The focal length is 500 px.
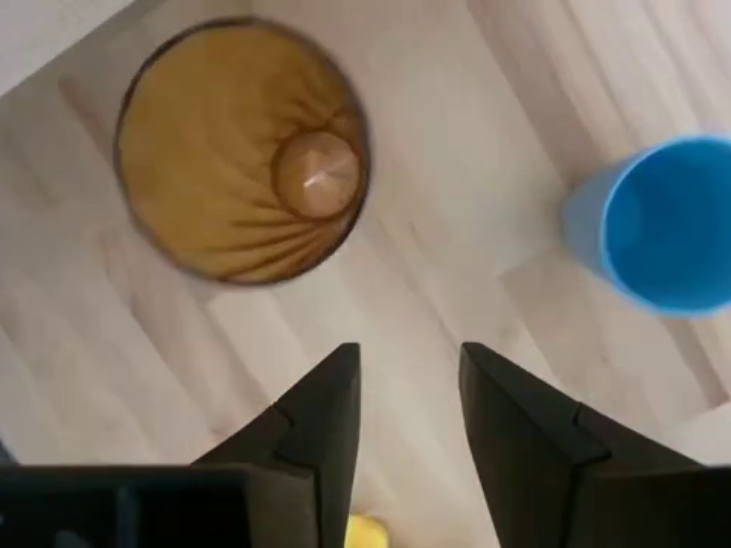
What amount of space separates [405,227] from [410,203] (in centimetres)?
1.6

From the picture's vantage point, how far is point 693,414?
1.072ft

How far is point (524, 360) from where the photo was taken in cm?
33.1

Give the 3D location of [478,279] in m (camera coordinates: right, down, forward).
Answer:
(0.075, 0.004, 0.325)

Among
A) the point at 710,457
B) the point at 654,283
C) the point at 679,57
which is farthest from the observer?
the point at 710,457

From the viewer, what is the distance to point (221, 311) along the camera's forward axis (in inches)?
13.52

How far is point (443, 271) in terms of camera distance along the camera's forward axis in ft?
1.070

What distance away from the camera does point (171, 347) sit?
351 mm

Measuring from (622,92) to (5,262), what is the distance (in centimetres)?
43.1

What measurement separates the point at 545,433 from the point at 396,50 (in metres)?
0.290

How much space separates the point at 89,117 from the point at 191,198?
87 mm

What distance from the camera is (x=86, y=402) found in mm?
363

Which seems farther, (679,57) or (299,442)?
(679,57)

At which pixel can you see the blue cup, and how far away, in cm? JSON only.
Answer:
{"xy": [687, 221], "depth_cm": 26.8}

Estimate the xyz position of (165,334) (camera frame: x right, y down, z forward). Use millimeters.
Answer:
(-142, 43, 349)

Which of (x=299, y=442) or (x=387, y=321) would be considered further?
(x=387, y=321)

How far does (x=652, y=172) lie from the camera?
27.3cm

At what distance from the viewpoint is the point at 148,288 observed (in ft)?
1.133
